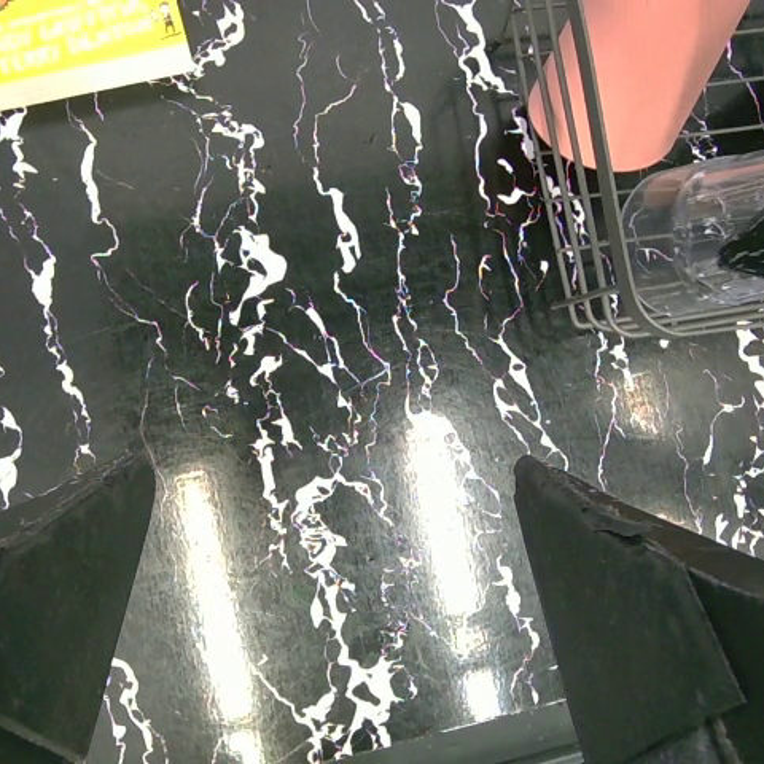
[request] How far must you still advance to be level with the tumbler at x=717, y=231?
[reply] That'd be 161 mm.
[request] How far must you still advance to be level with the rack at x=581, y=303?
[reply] That'd be 198 mm.
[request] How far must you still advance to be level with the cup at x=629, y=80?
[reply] That'd be 232 mm.
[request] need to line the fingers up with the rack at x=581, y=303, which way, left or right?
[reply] Looks like right.
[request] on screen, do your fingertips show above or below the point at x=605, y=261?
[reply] In the photo, the fingertips are below the point at x=605, y=261.
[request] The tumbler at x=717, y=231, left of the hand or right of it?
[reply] Going by the photo, right.
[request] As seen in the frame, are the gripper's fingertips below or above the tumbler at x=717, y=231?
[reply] The gripper's fingertips appear below the tumbler at x=717, y=231 in the frame.
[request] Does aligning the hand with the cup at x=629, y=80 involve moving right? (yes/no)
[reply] yes
